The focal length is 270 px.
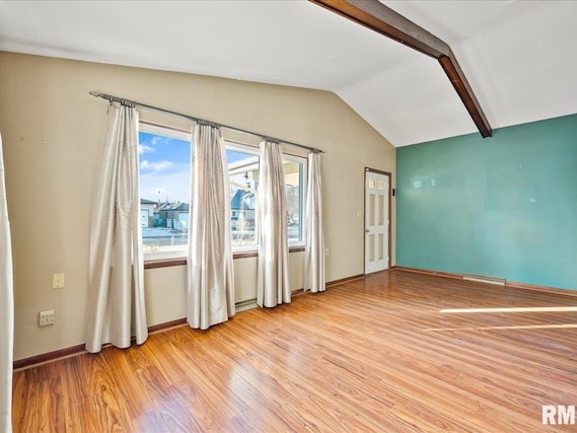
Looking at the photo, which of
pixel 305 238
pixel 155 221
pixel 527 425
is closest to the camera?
pixel 527 425

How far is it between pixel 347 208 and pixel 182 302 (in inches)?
117

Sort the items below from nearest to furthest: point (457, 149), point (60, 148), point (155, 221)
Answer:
point (60, 148), point (155, 221), point (457, 149)

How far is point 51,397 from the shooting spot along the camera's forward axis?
5.87 ft

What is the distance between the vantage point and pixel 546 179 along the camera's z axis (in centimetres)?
403

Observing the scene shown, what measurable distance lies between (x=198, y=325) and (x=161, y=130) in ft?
6.48

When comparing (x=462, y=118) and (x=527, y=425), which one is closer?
(x=527, y=425)

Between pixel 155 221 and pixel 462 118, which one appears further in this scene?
pixel 462 118

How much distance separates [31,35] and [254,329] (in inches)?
113

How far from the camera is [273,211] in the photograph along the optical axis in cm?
342

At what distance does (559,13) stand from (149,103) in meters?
4.01

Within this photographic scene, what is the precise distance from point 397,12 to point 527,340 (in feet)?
10.4

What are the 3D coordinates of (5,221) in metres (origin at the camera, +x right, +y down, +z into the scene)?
(-1.18, 0.02, 1.20)

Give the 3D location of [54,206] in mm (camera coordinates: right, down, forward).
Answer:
(-1846, -79, 2252)

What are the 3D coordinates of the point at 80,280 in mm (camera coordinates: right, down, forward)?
(-1716, 530, 2350)

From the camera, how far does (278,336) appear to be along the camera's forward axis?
262 cm

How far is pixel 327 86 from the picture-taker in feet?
12.6

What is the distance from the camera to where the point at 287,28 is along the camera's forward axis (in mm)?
2265

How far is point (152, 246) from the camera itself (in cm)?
284

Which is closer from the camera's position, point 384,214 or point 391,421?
point 391,421

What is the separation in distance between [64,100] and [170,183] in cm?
105

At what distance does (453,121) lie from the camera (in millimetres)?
4555

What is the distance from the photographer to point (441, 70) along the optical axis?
346cm
